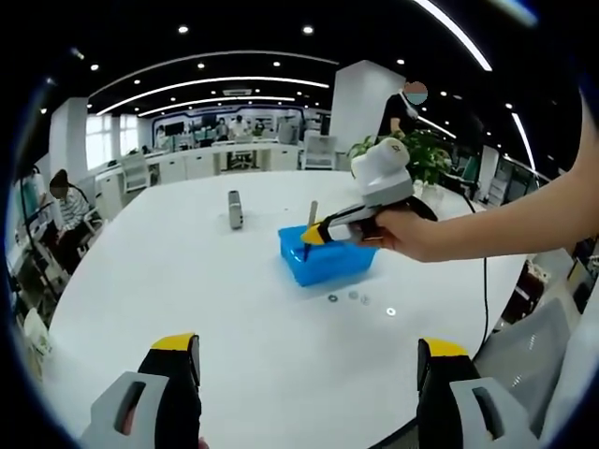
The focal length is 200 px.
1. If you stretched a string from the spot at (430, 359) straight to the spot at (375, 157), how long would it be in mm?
198 millimetres
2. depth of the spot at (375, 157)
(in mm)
197 millimetres
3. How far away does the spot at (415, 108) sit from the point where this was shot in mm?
1154 millimetres
